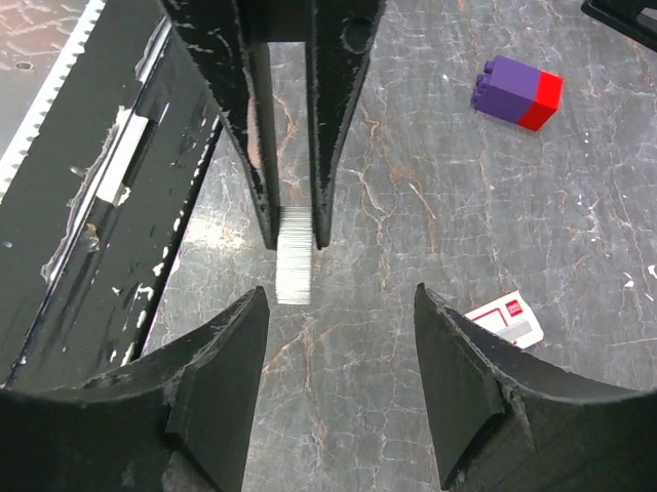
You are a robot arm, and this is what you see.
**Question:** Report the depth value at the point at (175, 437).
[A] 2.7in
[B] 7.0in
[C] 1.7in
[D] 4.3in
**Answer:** A

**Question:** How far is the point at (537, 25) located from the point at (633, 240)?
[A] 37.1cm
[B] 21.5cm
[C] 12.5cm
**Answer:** B

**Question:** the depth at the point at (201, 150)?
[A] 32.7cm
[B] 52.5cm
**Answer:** A

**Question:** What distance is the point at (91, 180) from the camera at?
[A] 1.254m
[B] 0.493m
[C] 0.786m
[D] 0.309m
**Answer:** D

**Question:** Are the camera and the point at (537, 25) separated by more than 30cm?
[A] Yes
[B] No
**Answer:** A

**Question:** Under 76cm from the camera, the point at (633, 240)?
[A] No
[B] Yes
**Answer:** B

